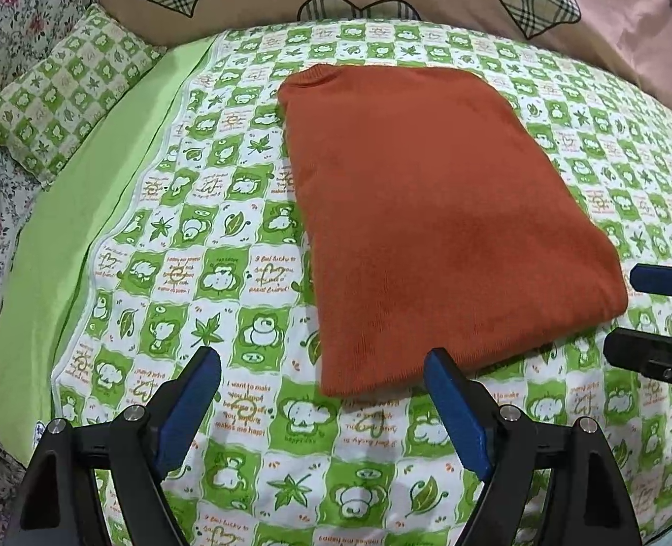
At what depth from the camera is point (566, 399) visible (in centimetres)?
14.9

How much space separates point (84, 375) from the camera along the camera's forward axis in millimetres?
172

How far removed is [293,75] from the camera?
0.938 ft

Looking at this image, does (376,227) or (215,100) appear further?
(215,100)

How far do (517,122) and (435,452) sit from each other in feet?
0.92

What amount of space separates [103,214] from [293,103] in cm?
23.4

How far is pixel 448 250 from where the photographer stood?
16.6 cm

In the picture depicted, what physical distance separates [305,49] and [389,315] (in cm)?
37.5

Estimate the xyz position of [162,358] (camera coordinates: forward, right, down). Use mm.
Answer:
(182, -120, 60)

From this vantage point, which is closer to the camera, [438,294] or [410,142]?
[438,294]

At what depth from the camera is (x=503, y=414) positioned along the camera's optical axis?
0.218 feet

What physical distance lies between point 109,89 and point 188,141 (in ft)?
0.91

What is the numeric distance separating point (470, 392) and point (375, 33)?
445mm

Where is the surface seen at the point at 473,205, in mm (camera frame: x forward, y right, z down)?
(176, 87, -42)

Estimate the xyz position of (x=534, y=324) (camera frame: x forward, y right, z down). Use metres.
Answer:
(0.144, 0.112, 0.029)

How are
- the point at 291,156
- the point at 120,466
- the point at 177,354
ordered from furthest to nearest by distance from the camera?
the point at 291,156, the point at 177,354, the point at 120,466

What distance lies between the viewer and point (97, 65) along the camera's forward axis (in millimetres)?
297

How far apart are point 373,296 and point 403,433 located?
0.08 meters

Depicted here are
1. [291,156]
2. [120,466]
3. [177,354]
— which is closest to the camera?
[120,466]

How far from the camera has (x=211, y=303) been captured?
202 mm

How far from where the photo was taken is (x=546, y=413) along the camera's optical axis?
0.15 metres

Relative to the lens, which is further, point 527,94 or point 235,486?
point 527,94

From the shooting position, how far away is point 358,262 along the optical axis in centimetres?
17.1
